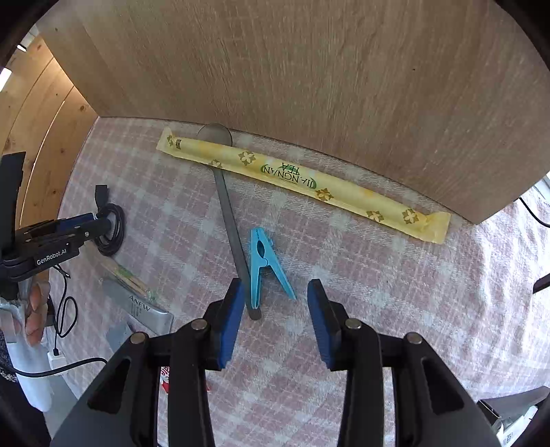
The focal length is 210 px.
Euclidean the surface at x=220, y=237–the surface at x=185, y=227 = 3.6 centimetres
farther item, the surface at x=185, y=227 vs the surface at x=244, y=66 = The surface at x=185, y=227
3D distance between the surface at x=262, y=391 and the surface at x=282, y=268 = 11.1 centimetres
